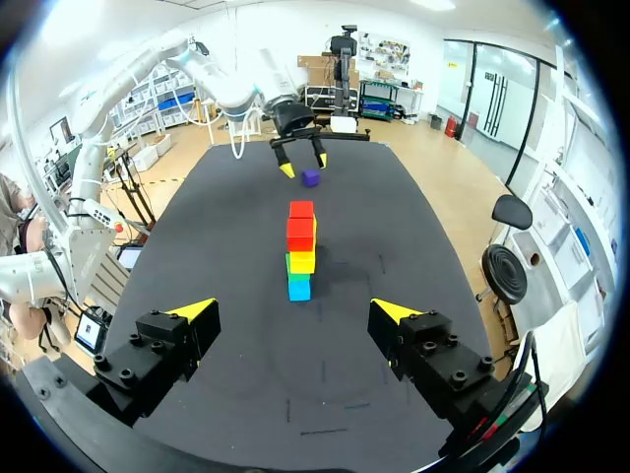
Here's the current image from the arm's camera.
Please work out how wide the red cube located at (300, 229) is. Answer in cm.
3.1 centimeters
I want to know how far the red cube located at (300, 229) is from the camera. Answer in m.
0.242 meters
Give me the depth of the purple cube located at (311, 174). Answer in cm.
48.6 centimeters
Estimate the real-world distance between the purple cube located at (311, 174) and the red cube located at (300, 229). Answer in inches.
11.0 inches
